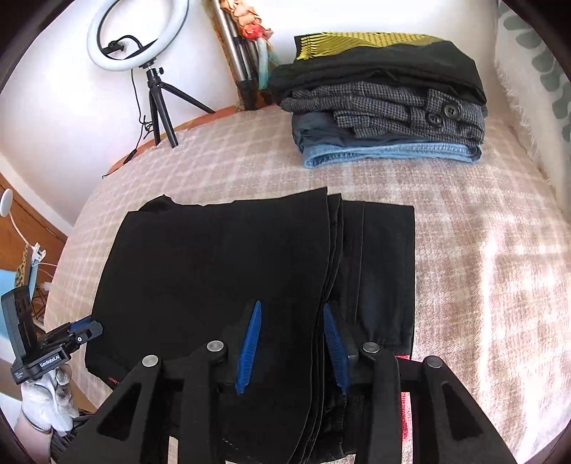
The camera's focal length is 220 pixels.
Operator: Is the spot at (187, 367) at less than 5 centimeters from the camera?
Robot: No
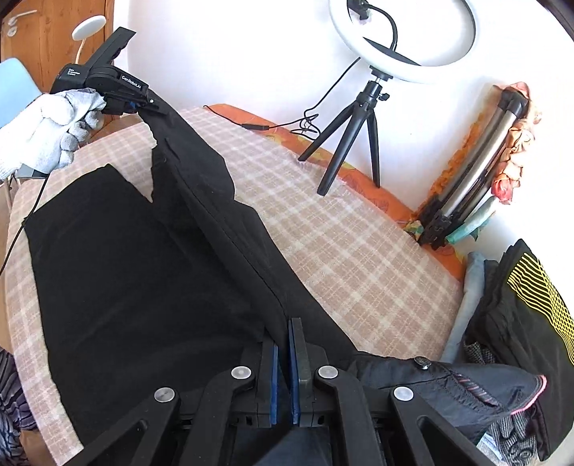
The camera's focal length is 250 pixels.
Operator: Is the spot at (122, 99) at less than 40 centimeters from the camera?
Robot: Yes
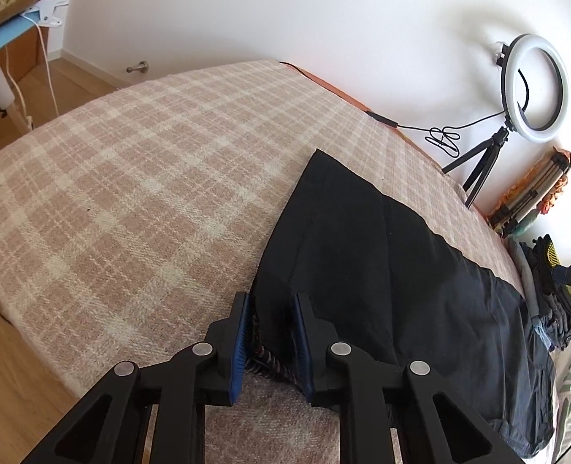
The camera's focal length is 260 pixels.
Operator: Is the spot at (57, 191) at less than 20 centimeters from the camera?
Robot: Yes
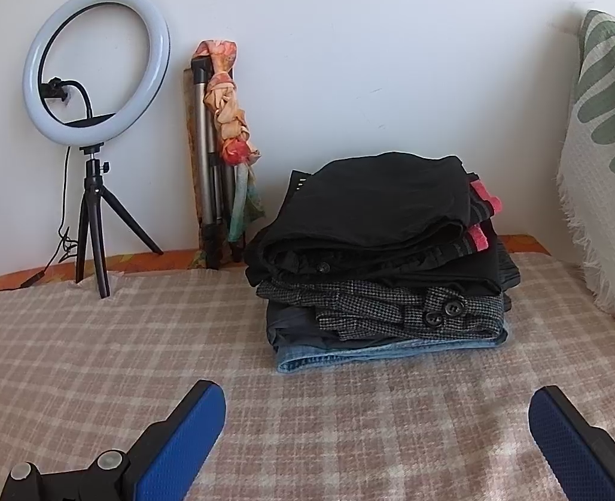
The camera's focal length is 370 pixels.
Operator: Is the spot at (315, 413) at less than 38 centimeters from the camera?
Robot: Yes
